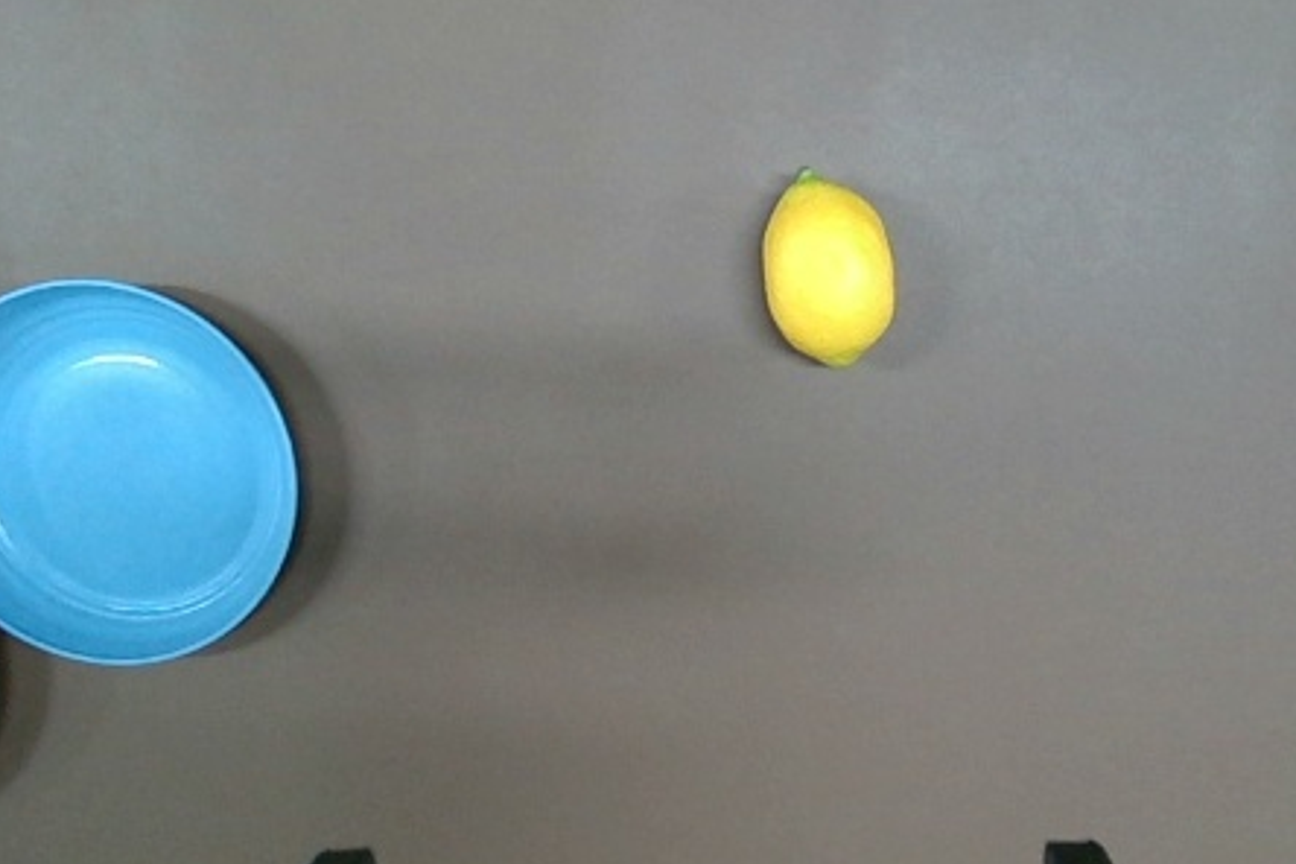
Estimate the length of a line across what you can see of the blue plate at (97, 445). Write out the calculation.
True span ≈ 19.4 cm
Opposite edges: (102, 281), (102, 661)
Span in the image = 661 − 281 = 380 px
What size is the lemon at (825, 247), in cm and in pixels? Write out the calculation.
True span ≈ 9.0 cm
Opposite edges: (819, 175), (837, 367)
Span in the image = √((837 − 819)² + (367 − 175)²) = 193 px
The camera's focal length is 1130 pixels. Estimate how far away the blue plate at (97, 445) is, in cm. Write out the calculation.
Distance from the camera = focal length × true span ÷ span in the image = 1130 × 19.4 ÷ 380 = 57.7 cm
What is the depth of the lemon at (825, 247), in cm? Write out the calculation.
Distance from the camera = focal length × true span ÷ span in the image = 1130 × 9.0 ÷ 193 = 52.7 cm
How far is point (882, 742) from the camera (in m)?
0.60
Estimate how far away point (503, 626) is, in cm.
59.6
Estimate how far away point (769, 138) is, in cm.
55.5
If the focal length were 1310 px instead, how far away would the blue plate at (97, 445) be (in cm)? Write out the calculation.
Distance from the camera = focal length × true span ÷ span in the image = 1310 × 19.4 ÷ 380 = 66.9 cm
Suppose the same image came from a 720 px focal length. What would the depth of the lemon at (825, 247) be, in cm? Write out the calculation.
Distance from the camera = focal length × true span ÷ span in the image = 720 × 9.0 ÷ 193 = 33.6 cm
